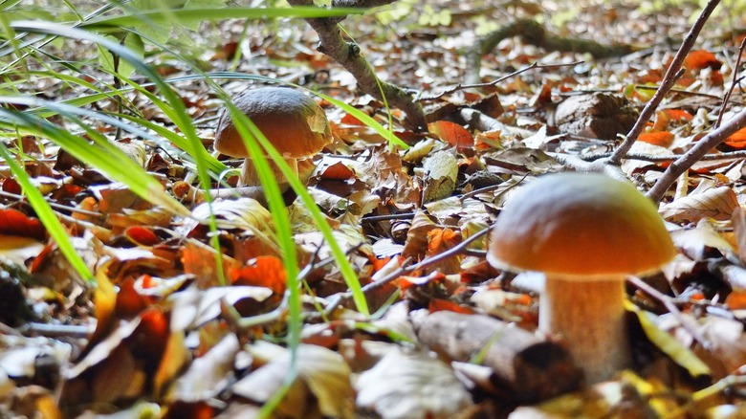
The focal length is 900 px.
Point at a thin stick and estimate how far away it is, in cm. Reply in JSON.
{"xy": [406, 270], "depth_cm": 48.4}
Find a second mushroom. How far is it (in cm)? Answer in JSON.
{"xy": [277, 126], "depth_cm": 63.2}
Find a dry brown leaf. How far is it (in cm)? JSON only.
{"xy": [702, 206], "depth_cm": 57.9}
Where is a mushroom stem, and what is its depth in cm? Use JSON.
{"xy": [588, 322], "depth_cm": 41.9}
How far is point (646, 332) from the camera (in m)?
0.43
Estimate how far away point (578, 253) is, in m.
0.39
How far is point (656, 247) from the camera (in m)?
0.40
